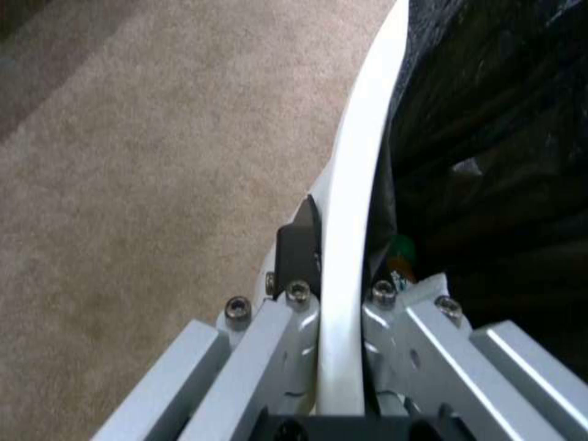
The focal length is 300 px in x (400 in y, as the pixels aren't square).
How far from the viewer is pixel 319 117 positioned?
1.856 feet

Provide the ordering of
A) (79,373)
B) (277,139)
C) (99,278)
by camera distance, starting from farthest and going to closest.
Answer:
(277,139) > (99,278) > (79,373)

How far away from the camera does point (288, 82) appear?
58.7 cm

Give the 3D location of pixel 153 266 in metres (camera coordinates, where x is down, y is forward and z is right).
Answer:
(0.048, 0.406, -0.189)

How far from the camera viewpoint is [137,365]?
359 millimetres

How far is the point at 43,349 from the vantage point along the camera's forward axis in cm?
34.8

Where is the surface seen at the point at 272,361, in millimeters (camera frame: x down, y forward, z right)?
(27, 75, -5)

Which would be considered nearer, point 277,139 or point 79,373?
point 79,373

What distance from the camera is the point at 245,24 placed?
628mm

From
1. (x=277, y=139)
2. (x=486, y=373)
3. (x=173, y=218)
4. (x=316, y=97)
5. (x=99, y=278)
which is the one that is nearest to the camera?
(x=486, y=373)

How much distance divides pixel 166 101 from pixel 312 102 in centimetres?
26.1

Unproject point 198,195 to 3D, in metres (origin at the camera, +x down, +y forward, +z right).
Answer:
(-0.027, 0.459, -0.144)

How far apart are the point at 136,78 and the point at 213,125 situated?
151 millimetres

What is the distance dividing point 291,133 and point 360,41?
27.8 centimetres

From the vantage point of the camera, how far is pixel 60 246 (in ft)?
1.291

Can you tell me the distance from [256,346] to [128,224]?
413 millimetres

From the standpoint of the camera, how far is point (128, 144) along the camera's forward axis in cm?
47.0

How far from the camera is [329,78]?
612 millimetres

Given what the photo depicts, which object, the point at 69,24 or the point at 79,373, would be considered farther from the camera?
the point at 69,24

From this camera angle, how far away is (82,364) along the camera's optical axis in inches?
13.74

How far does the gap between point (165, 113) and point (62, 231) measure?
20.3 cm

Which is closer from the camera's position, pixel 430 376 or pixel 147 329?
pixel 430 376

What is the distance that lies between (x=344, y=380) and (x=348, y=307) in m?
0.017
